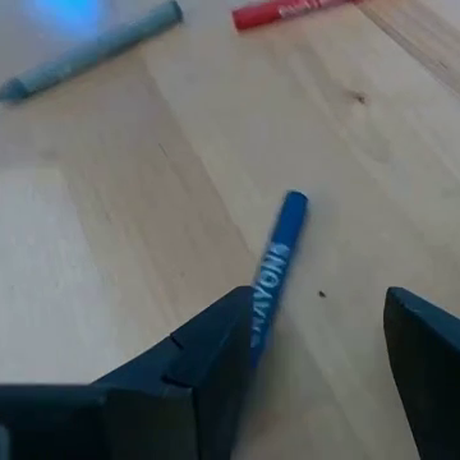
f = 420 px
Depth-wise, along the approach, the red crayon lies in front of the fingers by 10.4 cm.
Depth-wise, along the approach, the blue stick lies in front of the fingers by 2.1 cm.
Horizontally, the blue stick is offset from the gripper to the left.
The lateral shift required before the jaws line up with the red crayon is 2.8 cm left.
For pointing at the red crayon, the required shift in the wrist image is up.
